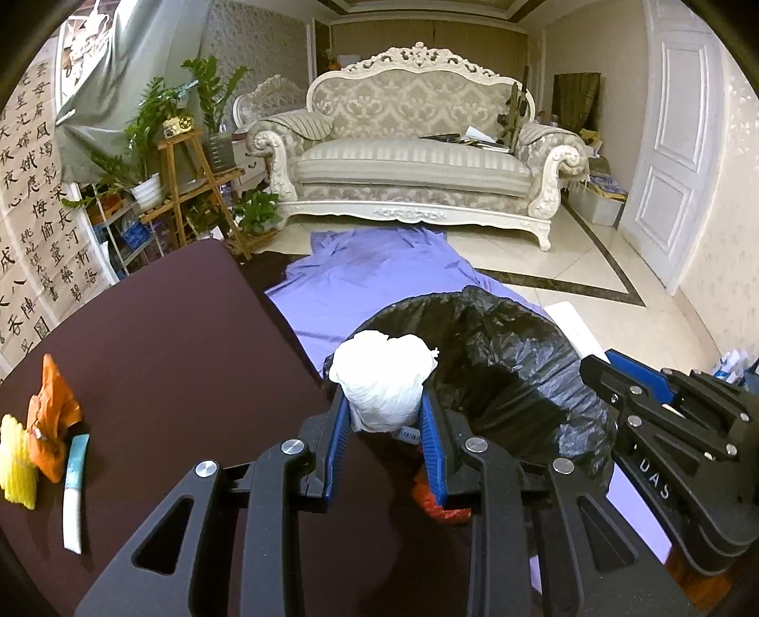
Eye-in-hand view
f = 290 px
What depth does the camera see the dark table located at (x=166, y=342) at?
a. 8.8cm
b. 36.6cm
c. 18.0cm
c.

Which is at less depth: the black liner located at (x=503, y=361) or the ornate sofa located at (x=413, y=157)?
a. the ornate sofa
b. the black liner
b.

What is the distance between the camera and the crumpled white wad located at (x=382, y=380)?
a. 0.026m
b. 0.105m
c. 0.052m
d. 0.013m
b.

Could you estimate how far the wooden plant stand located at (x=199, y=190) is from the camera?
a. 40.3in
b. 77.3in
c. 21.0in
a.

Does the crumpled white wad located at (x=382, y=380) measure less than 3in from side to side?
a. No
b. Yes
b.

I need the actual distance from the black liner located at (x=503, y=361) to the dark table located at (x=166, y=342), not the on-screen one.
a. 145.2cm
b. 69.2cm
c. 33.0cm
c.

